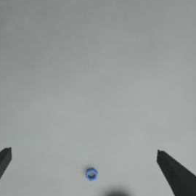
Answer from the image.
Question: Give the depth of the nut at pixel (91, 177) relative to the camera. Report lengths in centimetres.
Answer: 29.6 centimetres

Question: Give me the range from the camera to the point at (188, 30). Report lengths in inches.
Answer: 10.5 inches

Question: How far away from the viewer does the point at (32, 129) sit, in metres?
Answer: 0.279 metres

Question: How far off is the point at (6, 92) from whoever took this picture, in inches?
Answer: 10.5 inches

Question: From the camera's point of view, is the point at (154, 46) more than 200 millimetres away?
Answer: Yes

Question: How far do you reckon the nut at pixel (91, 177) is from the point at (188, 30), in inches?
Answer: 7.7 inches

